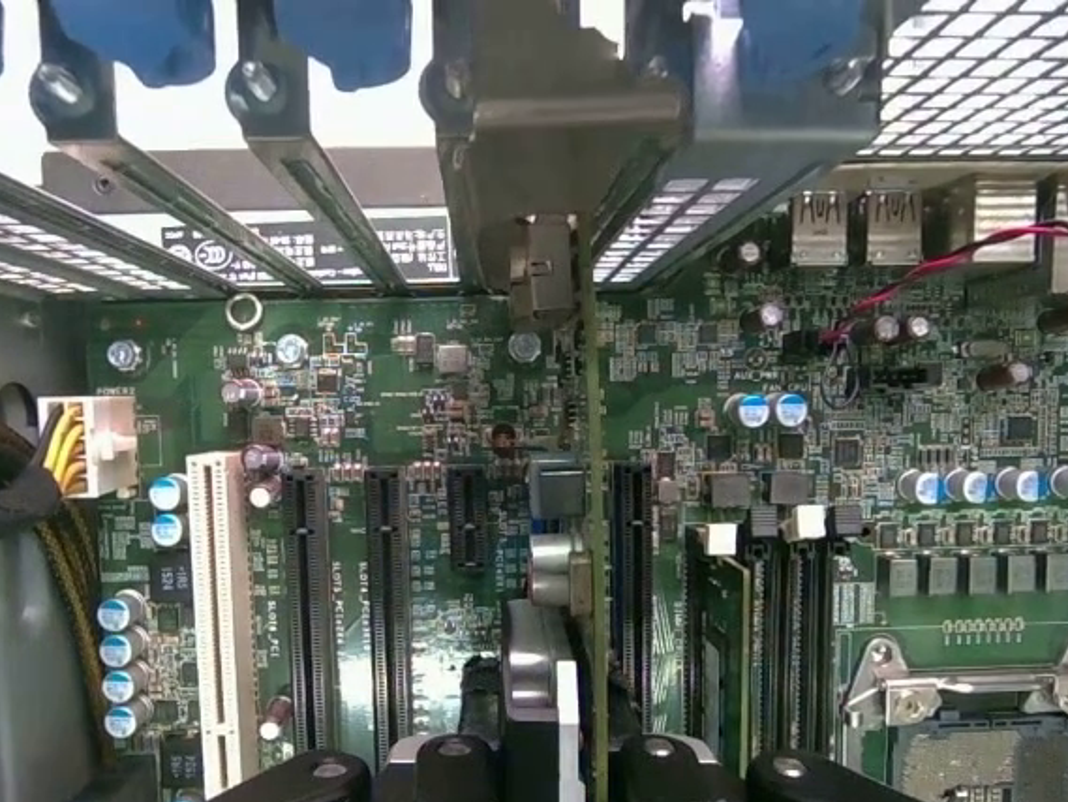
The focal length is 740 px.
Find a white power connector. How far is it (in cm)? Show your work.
Position in the image: (109, 414)
Edge pixels: (86, 397), (90, 496)
Apparent span = sqrt((90 - 86)^2 + (496 - 397)^2) = 99 px
Physical span: about 2.2 cm
Depth = focal length * physical span / apparent span = 740 * 2.2 / 99 = 16.4 cm
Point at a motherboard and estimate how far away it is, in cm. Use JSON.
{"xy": [854, 524], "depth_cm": 17.3}
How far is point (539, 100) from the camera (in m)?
0.078
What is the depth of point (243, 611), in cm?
18.3
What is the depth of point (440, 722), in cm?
19.2
